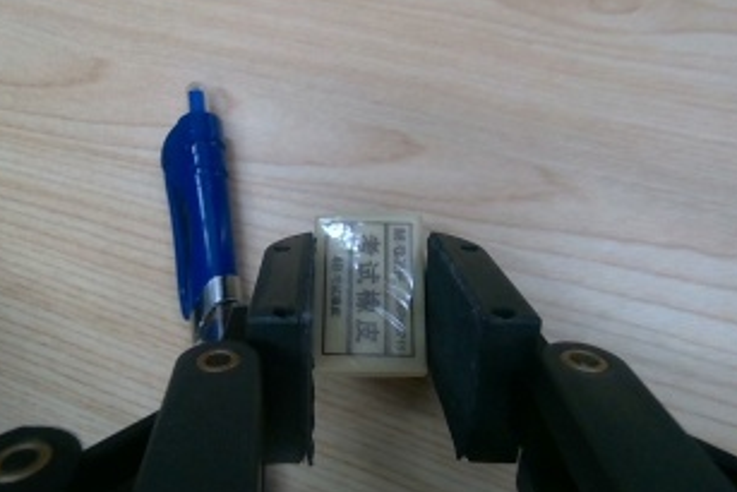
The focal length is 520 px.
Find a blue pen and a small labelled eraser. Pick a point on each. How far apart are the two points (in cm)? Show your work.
Blue pen: at (193, 142), depth ≈ 12.5 cm
Small labelled eraser: at (370, 262), depth ≈ 9.6 cm
Gap across the image ≈ 4.9 cm
Depth gap = 12.5 - 9.6 = 2.9 cm
Distance = √(gap across the image² + depth gap²) = √(4.9² + 2.9²) = 5.7 cm
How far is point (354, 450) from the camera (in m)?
0.109
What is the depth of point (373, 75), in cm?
13.8
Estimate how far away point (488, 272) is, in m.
0.084
